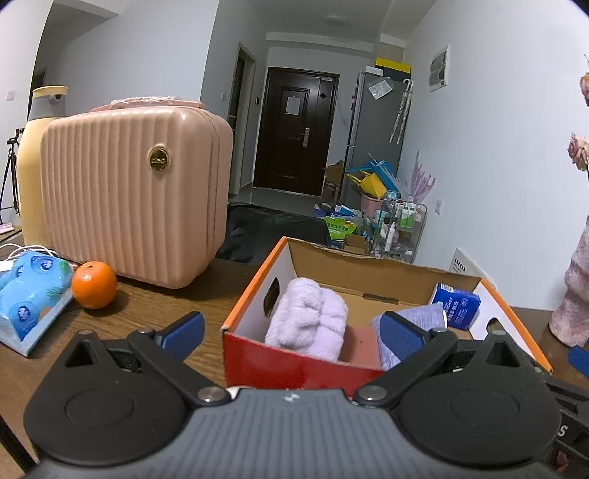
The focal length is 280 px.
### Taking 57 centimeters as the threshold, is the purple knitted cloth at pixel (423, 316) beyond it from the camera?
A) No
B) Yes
A) No

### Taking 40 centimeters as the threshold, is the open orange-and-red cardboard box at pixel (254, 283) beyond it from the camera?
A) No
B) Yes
A) No

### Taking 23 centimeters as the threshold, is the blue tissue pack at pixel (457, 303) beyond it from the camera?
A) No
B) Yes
B) Yes

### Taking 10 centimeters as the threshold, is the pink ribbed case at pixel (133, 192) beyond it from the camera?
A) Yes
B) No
A) Yes

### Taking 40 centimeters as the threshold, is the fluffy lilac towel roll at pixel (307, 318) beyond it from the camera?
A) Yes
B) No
B) No

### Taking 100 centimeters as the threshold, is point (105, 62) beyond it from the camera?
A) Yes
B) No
A) Yes

